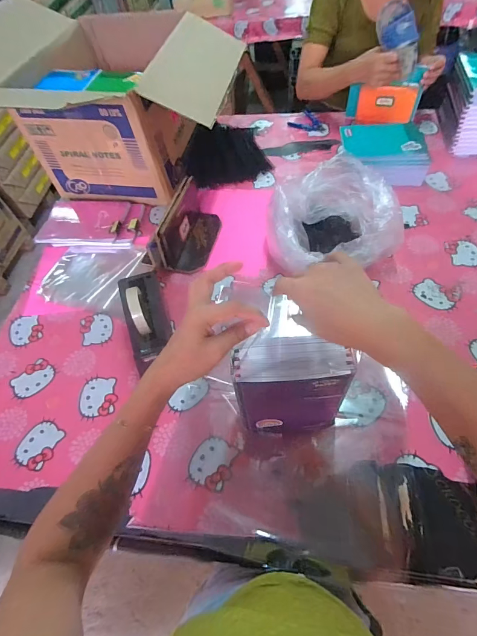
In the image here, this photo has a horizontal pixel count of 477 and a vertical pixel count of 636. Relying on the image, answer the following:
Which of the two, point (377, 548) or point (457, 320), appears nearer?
point (377, 548)

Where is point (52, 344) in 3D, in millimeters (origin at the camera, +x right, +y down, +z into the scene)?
(-408, 58, 759)

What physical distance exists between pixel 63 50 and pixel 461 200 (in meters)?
1.206

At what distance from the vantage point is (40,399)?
27.25 inches

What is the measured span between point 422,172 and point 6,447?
3.760 ft

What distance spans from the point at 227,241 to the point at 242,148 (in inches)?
15.08

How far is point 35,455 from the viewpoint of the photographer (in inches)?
24.70

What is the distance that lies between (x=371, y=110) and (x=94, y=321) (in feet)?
3.364

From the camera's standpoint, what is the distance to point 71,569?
0.333 metres

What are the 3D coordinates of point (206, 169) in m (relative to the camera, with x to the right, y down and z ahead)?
(-0.096, -0.439, 1.025)

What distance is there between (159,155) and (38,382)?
2.002 ft

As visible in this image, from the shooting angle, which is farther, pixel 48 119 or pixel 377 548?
pixel 48 119

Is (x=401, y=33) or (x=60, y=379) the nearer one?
(x=60, y=379)

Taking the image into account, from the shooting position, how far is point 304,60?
1.112 metres

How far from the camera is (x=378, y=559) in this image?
504mm

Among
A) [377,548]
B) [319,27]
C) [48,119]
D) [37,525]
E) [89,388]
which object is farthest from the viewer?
[319,27]

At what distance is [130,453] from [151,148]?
0.731 meters

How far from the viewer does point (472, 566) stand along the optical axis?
0.491 m

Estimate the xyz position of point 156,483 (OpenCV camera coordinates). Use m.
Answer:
(-0.138, 0.280, 0.584)

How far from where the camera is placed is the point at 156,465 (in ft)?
1.965

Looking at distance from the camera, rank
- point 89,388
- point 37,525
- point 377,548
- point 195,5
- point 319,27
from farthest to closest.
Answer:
1. point 195,5
2. point 319,27
3. point 89,388
4. point 377,548
5. point 37,525

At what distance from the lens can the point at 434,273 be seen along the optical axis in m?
0.768

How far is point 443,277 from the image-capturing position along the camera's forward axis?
76.0 cm
